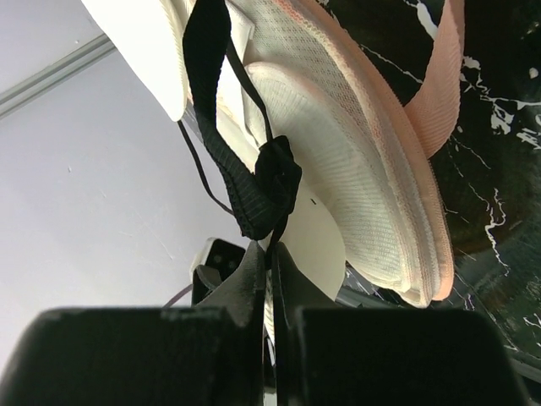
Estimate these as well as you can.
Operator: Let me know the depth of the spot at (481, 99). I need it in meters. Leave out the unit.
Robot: 0.10
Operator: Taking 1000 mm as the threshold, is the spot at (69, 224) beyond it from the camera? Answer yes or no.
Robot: No
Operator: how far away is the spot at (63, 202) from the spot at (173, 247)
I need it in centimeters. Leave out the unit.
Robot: 27
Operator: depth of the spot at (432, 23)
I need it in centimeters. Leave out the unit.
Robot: 10
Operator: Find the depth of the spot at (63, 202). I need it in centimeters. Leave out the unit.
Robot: 74
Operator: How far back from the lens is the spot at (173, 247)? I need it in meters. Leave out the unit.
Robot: 0.76
